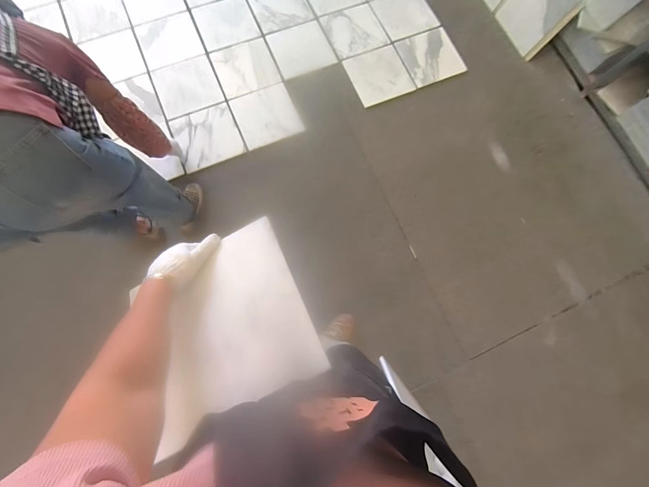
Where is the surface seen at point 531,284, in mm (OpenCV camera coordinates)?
(1072, 215, 1518)

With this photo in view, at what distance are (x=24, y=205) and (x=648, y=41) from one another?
2.029 m

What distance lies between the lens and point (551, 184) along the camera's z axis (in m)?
1.504

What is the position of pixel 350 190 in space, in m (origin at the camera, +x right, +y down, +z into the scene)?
(0.126, -0.264, 1.448)

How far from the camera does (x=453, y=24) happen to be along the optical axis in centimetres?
160.7

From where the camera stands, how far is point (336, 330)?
1.223 metres

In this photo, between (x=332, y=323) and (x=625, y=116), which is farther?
(x=625, y=116)

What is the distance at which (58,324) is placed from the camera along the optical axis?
131.6 cm

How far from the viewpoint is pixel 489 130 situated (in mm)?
1502

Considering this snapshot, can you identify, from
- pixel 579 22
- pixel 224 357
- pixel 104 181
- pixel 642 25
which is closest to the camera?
pixel 224 357

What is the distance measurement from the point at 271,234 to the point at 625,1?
1699mm

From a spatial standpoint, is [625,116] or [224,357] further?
[625,116]

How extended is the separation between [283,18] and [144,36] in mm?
691

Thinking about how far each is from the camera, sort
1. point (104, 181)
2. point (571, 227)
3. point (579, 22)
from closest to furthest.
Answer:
point (104, 181), point (579, 22), point (571, 227)

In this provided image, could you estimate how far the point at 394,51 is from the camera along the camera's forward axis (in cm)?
152.6

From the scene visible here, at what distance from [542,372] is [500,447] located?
0.575 m

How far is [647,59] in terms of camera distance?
1.256m

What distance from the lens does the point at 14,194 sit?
1.605ft

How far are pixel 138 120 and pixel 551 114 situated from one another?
1857 millimetres

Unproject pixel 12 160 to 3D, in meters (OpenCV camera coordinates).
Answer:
(-0.516, -0.137, 0.485)

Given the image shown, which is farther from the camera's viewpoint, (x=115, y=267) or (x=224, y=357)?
(x=115, y=267)

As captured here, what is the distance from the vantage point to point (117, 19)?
1.422m

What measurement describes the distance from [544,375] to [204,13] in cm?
256.1
